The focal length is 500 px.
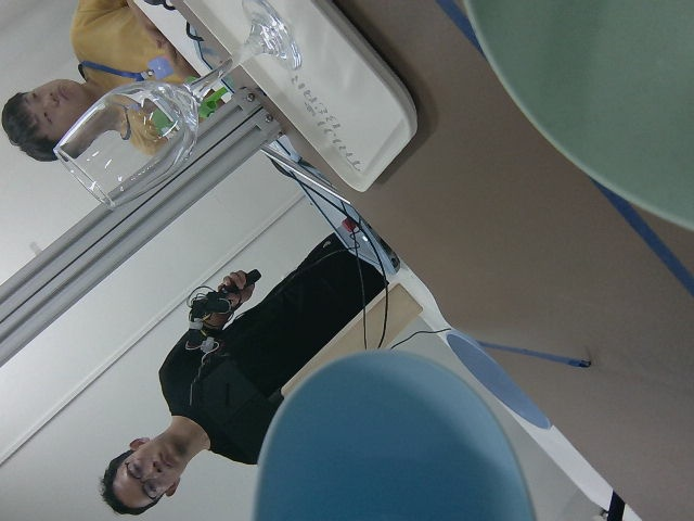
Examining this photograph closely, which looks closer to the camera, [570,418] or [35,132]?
[570,418]

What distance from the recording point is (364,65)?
0.31 metres

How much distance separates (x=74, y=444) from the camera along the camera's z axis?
2.27m

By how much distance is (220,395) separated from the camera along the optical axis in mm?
1170

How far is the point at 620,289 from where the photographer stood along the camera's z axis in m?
0.30

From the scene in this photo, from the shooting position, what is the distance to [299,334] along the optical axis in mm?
1556

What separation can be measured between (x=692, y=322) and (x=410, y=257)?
34.4 centimetres

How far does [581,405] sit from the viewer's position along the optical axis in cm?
50.6

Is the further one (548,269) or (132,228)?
(132,228)

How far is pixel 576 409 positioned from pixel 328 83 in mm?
413

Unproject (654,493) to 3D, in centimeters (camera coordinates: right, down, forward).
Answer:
(32.7, 24.6, 53.3)

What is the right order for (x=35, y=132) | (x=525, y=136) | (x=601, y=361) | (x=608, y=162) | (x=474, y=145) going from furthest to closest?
(x=35, y=132) > (x=601, y=361) > (x=474, y=145) > (x=525, y=136) > (x=608, y=162)

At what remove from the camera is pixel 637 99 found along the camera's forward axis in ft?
0.51

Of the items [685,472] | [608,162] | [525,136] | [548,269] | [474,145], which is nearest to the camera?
[608,162]

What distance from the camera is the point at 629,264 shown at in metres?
0.28

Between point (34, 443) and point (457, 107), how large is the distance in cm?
259.2

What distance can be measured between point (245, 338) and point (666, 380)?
1.37 metres

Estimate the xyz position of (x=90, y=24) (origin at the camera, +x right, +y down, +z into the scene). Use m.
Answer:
(-0.747, -0.693, 1.459)

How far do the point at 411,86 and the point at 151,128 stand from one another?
0.20 m

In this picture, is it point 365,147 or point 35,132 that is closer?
point 365,147

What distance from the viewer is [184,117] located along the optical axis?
397 mm

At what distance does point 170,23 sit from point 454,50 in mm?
1098

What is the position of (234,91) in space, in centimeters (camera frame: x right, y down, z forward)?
(-13.8, -21.0, 62.0)
